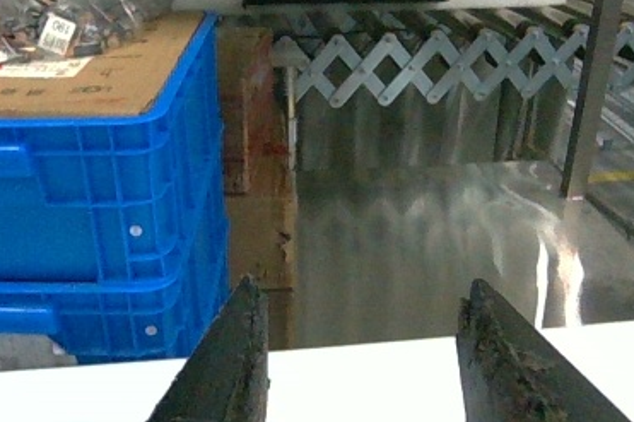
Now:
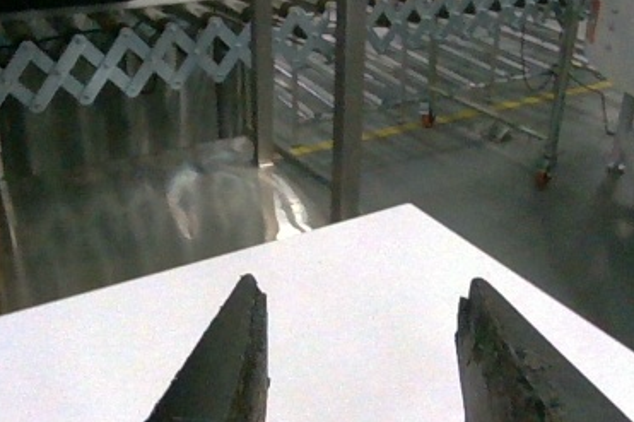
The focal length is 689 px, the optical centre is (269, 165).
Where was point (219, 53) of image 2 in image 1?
[532, 67]
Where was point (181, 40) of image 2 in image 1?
[494, 48]
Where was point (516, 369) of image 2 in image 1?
on the gripper
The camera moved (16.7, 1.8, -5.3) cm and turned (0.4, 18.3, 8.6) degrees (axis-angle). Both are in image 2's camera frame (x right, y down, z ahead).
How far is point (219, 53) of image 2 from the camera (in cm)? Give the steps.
Match in image 1: (532, 67)
Lens distortion: small
With the camera's turn undone = (532, 67) rotated by (-0.4, -18.3, -8.6) degrees = (285, 58)
Parallax in x = 285 - 219 = 66 px
Pixels from centre = 285 - 269 = 16 px
Depth = (focal length * move right - pixels from centre * move ahead) / parallax = (689 * 16.7 - 16 * (-5.3)) / 66 = (11506.3 - (-84.8)) / 66 = 11591.1 / 66 = 175.6 cm
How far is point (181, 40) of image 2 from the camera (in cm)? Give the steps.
Match in image 1: (494, 48)
Lens distortion: small
With the camera's turn undone = (494, 48) rotated by (-0.4, -18.3, -8.6) degrees = (249, 43)
Parallax in x = 249 - 181 = 68 px
Pixels from centre = 249 - 269 = -20 px
Depth = (focal length * move right - pixels from centre * move ahead) / parallax = (689 * 16.7 - (-20) * (-5.3)) / 68 = (11506.3 - 106) / 68 = 11400.3 / 68 = 167.7 cm
